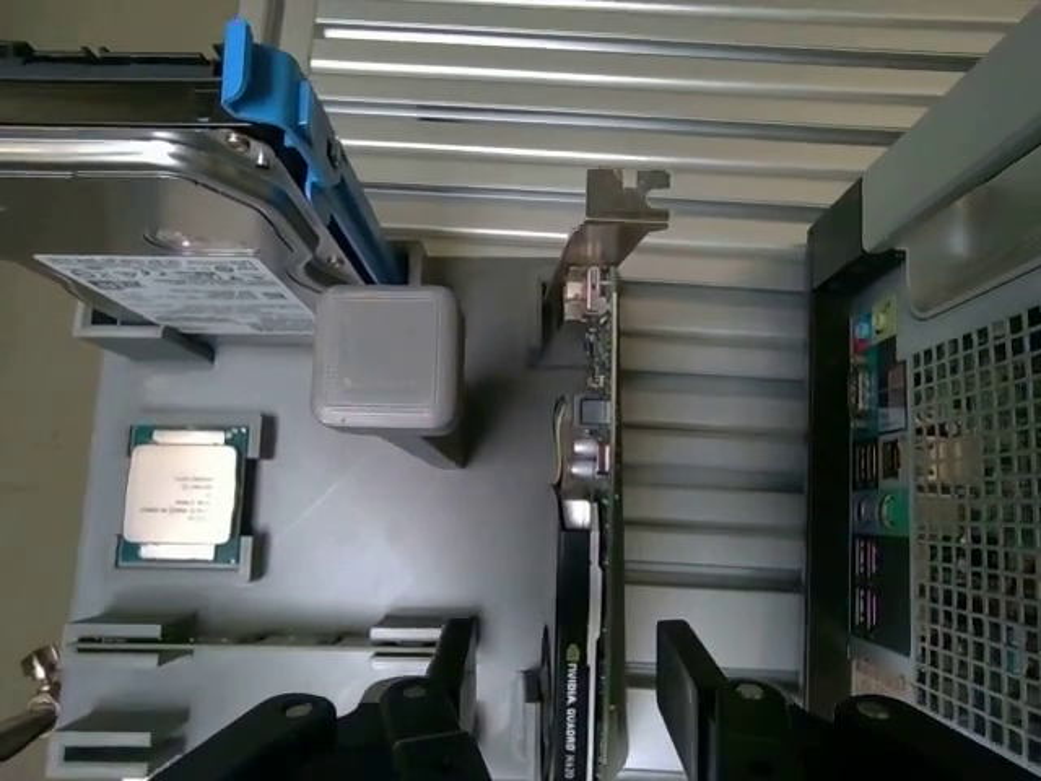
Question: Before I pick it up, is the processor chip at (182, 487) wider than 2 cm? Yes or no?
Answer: Yes

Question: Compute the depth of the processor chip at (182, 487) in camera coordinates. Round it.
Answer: 25 cm

